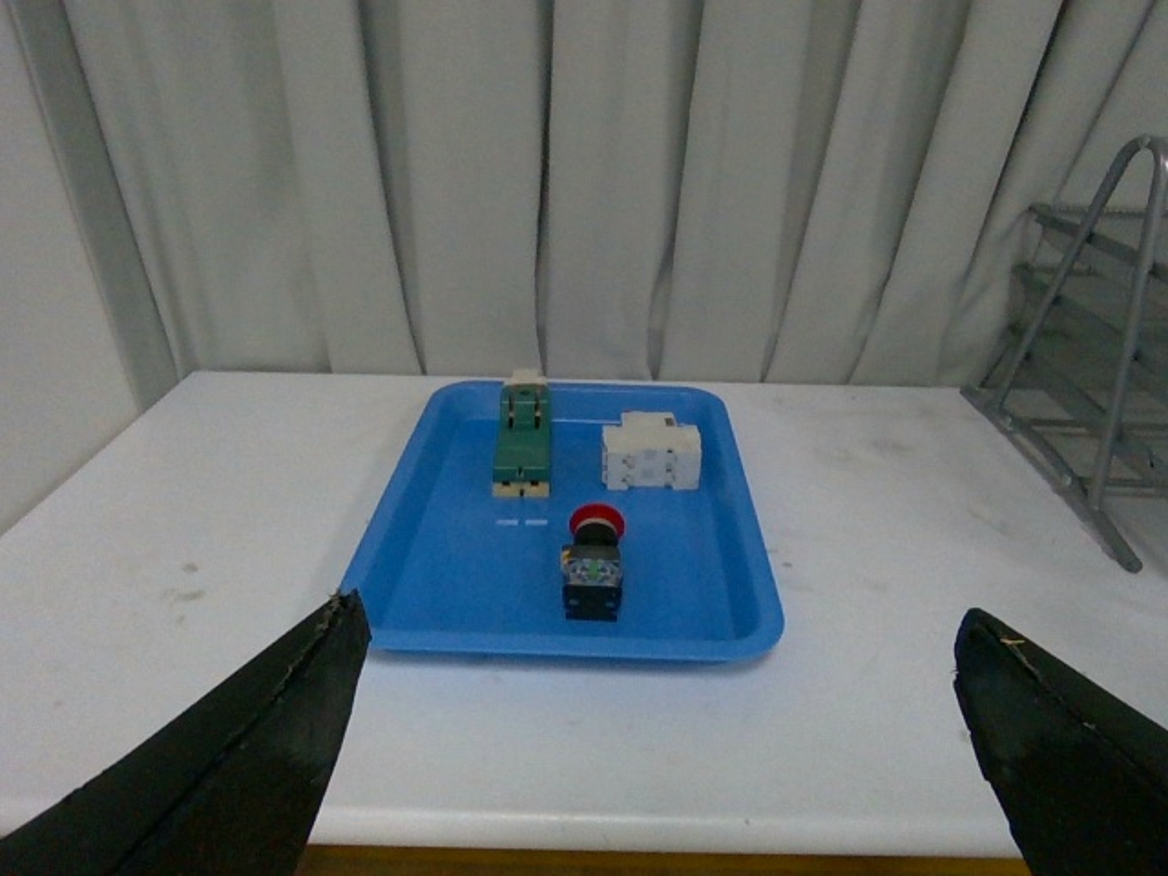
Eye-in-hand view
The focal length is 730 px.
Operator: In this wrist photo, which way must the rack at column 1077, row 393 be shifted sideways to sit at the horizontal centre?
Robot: left
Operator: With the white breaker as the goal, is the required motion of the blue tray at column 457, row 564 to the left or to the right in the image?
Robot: right
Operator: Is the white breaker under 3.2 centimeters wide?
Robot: no
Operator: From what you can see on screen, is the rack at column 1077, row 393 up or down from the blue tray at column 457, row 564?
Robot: up
